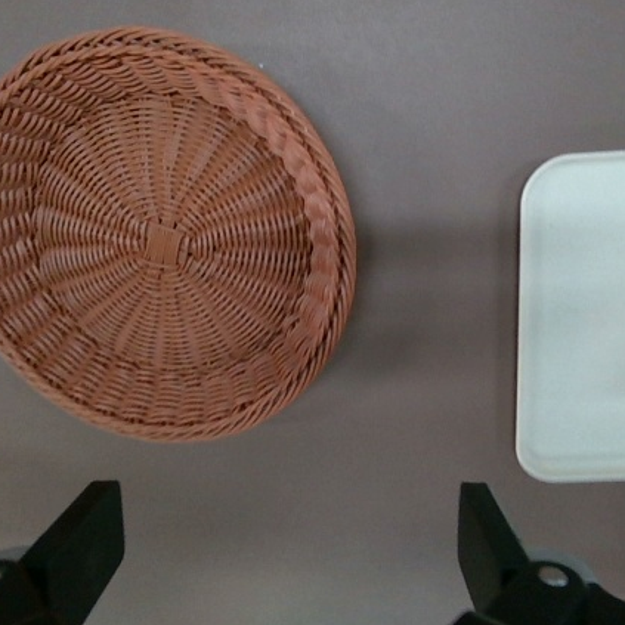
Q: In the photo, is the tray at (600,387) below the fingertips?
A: No.
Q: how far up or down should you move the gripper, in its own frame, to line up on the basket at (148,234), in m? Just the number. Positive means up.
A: +0.060
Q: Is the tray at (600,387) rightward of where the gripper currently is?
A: Yes.
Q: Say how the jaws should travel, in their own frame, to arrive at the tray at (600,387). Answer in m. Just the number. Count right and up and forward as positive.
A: +0.226, -0.063, +0.291
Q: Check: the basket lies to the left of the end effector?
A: Yes.
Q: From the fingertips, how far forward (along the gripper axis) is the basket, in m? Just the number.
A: 0.294
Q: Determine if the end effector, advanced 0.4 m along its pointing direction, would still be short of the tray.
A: No.
